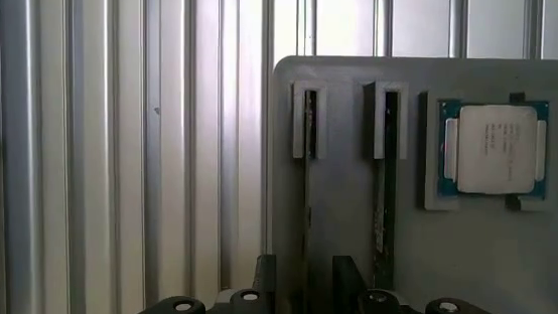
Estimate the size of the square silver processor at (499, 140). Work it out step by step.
Actual size ~ 4.2 cm
Edges: (499, 105), (499, 193)
Size in pixels = 193 - 105 = 88 px
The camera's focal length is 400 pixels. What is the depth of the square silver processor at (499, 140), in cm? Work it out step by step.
Distance from the camera = focal length * actual size / size in pixels = 400 * 4.2 / 88 = 19.1 cm
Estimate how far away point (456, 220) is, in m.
0.202
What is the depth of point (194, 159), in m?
0.208
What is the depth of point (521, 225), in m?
0.202
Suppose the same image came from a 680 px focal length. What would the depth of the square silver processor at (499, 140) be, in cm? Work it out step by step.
Distance from the camera = focal length * actual size / size in pixels = 680 * 4.2 / 88 = 32.5 cm
